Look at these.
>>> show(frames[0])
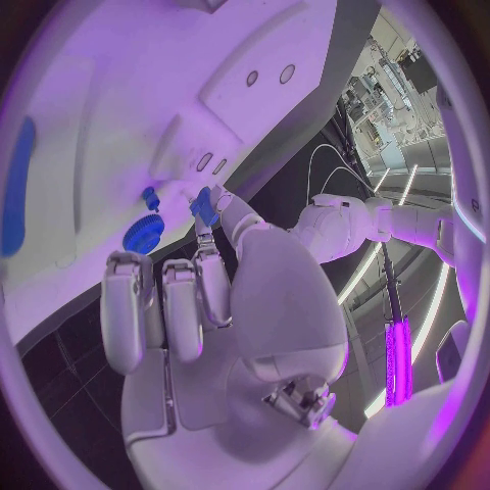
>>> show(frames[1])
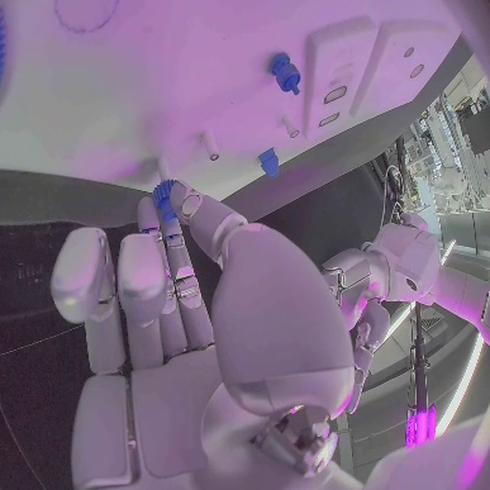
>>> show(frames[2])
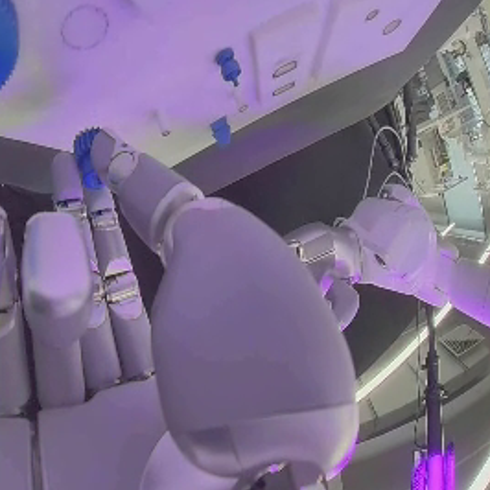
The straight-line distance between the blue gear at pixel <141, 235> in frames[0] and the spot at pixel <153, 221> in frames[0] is 21 millimetres.
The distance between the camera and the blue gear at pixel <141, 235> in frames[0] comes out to 145 millimetres.
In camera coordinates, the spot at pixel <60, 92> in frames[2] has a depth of 107 millimetres.
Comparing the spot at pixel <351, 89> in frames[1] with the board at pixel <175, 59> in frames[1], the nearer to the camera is the board at pixel <175, 59> in frames[1].
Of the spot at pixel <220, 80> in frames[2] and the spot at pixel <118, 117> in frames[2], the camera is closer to the spot at pixel <118, 117> in frames[2].
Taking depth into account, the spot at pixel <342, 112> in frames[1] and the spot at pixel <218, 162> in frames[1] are 143 millimetres apart.
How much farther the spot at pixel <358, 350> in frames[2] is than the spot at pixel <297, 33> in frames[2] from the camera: 1152 millimetres.
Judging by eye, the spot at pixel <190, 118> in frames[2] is 234 millimetres from the camera.
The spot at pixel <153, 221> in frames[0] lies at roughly 153 millimetres from the camera.
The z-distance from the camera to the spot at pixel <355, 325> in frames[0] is 1977 millimetres.
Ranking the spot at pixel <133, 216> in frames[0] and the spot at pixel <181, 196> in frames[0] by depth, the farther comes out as the spot at pixel <181, 196> in frames[0].
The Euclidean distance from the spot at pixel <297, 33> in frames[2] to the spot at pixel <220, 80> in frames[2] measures 70 millimetres.
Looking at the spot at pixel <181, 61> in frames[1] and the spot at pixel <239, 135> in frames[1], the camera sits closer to the spot at pixel <181, 61> in frames[1].
